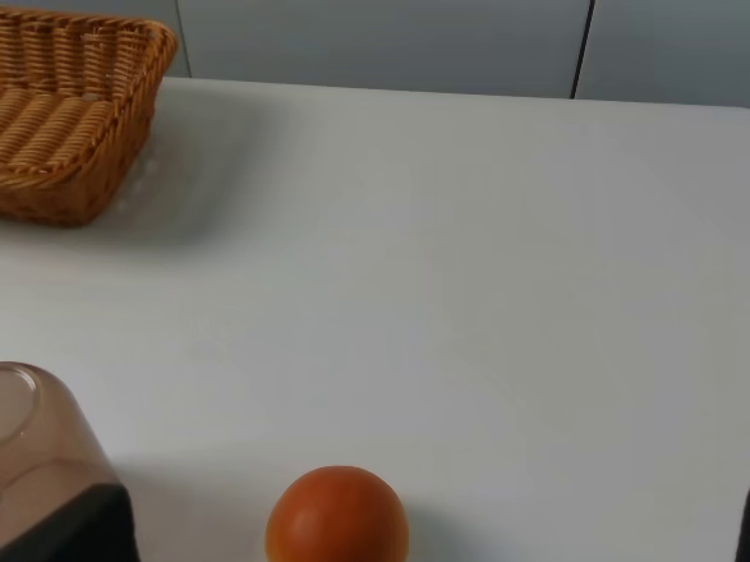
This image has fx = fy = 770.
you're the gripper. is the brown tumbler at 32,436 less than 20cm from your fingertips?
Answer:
No
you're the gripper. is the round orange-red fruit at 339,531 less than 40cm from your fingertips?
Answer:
Yes
